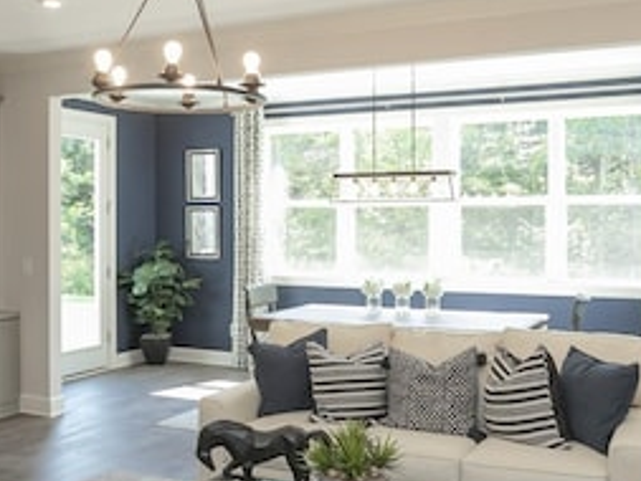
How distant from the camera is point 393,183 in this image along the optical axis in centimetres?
635

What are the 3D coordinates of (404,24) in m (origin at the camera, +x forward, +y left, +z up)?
(4.76, -0.50, 1.30)

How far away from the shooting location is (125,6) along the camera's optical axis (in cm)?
473

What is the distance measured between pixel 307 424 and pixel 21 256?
3273 mm

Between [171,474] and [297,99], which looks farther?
[297,99]

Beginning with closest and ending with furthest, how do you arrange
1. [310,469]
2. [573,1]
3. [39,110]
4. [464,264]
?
[310,469], [573,1], [39,110], [464,264]

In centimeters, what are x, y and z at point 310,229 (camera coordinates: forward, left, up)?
(826, 11, 13)

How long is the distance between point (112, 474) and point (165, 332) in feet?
11.7

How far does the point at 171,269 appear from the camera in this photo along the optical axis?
8128 millimetres

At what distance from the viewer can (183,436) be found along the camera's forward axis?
18.2ft

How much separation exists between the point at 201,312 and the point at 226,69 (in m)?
3.69

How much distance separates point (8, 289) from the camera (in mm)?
6251

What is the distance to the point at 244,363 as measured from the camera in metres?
8.04

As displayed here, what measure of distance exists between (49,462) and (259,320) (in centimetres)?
205

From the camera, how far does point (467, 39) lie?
15.2 feet

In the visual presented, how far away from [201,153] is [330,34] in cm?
369

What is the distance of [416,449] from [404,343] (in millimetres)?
740

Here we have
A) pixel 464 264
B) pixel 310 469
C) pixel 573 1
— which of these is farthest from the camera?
pixel 464 264

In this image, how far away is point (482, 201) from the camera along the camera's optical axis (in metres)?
7.42

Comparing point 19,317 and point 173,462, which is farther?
point 19,317

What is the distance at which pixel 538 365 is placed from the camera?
372cm

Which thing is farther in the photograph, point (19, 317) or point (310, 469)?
point (19, 317)

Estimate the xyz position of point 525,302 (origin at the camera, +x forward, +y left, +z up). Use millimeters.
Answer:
(7193, -1816, -543)
